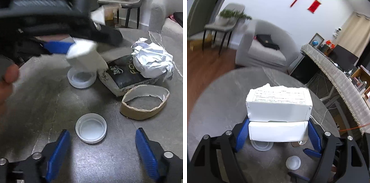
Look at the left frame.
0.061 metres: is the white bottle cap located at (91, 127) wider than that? No.
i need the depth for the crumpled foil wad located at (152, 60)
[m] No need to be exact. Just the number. 0.13
